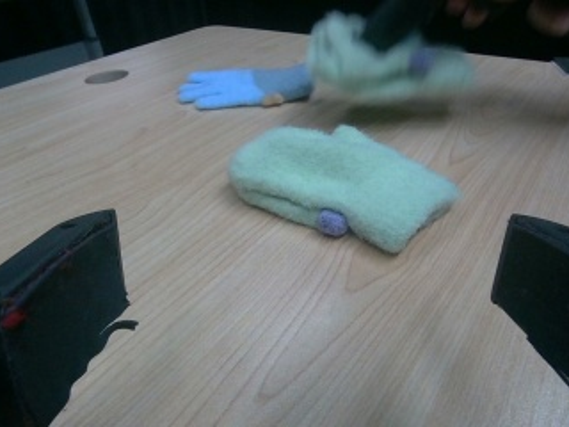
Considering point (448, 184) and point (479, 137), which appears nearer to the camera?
point (448, 184)

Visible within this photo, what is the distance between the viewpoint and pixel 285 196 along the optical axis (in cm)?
20.4

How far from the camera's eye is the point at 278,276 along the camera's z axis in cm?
17.6

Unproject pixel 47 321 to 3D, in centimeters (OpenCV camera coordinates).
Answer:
(-4.1, 1.8, 6.4)

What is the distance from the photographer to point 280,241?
0.644 feet

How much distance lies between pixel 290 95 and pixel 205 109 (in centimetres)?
7.6

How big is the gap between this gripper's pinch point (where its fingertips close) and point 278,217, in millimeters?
99

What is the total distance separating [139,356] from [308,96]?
10.74 inches

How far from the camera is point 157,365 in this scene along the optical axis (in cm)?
14.2

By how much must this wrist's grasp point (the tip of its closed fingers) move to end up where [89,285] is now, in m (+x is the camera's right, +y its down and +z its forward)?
(-0.045, 0.007, -0.037)

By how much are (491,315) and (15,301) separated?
0.159 m

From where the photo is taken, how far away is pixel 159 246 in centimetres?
19.7

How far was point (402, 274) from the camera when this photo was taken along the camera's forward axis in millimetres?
173

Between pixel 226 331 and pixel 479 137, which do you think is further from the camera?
pixel 479 137

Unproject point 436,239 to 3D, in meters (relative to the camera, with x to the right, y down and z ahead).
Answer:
(0.075, 0.013, 0.192)

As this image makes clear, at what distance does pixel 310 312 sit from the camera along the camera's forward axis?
0.523ft

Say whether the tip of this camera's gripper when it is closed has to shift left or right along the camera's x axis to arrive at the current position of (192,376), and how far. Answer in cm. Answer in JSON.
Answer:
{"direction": "left", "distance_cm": 3.9}

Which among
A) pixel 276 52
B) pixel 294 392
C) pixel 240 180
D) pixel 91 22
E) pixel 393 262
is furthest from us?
pixel 91 22

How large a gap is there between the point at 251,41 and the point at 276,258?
1.415ft

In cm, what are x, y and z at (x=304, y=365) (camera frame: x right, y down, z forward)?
(0.7, 5.5, 14.0)

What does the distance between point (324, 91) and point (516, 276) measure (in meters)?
0.304

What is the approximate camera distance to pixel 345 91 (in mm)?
272

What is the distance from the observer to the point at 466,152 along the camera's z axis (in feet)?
0.846

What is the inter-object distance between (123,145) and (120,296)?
236 millimetres

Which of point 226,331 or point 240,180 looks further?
point 240,180

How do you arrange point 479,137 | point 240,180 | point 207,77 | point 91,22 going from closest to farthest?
point 240,180 < point 479,137 < point 207,77 < point 91,22

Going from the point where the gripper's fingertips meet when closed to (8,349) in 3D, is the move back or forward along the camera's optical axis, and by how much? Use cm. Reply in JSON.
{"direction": "back", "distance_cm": 5.7}
